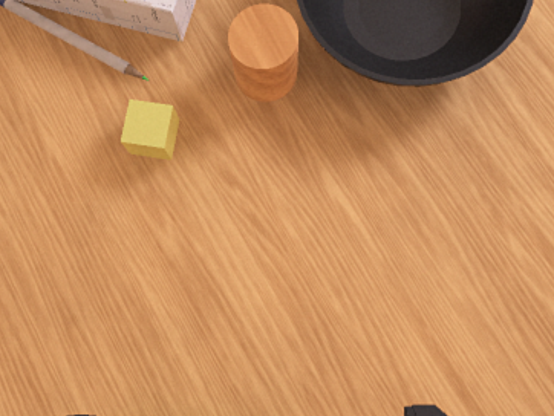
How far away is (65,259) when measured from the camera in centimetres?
38.9

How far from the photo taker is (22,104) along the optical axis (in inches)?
16.05

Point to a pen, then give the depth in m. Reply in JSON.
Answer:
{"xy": [65, 34], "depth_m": 0.409}

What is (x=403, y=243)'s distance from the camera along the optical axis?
389 millimetres

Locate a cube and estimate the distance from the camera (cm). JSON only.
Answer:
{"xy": [150, 129], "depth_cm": 37.8}

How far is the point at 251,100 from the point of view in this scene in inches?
16.00

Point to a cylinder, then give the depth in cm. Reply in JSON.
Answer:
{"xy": [263, 51], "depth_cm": 36.0}

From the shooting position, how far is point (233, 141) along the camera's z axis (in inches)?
15.81

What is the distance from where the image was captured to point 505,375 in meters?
0.38
